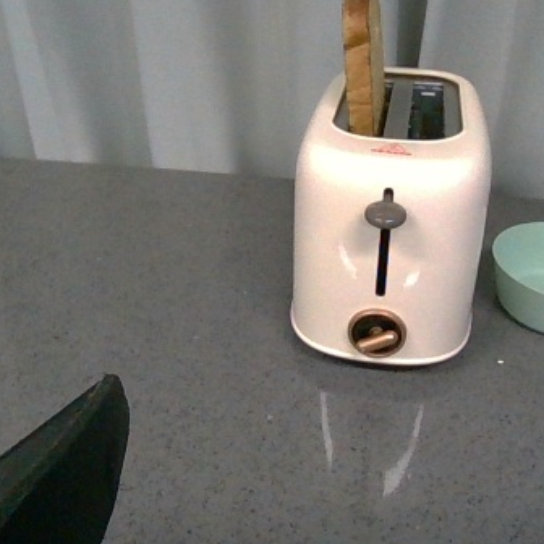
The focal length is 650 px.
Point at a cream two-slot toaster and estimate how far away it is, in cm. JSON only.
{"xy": [392, 204], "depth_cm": 36.9}
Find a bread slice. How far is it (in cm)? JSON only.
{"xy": [363, 34], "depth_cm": 41.4}
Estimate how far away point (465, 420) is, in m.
0.425
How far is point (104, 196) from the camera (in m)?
0.700
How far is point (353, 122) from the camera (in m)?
0.437
